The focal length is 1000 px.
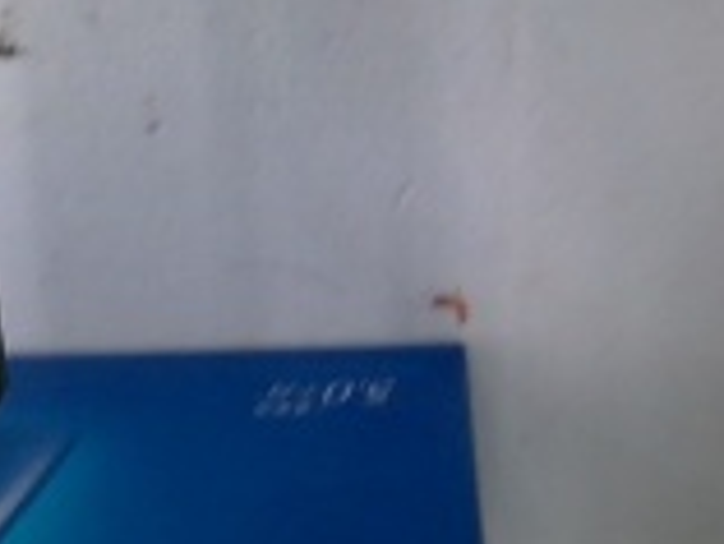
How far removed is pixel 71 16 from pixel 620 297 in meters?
0.162

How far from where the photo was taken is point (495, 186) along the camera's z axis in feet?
0.861

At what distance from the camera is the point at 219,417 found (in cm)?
24.6

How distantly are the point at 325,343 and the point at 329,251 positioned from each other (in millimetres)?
27

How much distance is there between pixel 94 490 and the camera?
0.715 feet

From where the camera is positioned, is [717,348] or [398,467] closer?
[398,467]

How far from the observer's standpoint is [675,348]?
27.5 cm

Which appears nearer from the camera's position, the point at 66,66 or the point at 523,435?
the point at 66,66

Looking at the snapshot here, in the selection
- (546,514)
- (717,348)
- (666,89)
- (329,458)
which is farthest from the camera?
(546,514)

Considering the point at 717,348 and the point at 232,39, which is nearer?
the point at 232,39

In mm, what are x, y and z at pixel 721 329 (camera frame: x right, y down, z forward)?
(98, 15, 272)

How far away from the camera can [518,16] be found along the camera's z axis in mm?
247

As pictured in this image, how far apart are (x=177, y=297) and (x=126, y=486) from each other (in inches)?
2.75

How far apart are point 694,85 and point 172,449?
156 millimetres

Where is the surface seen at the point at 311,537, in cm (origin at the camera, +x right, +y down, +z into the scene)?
(-1.0, 5.1, 19.8)

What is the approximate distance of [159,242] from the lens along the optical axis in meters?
0.273

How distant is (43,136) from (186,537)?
119 mm

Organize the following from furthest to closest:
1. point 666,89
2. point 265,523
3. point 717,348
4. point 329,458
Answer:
point 717,348 → point 666,89 → point 329,458 → point 265,523

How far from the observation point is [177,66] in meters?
0.257

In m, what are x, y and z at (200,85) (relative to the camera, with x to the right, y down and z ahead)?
(-0.042, -0.049, 0.258)

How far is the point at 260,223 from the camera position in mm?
270

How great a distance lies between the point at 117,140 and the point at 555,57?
116 mm

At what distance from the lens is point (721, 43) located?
0.246 meters
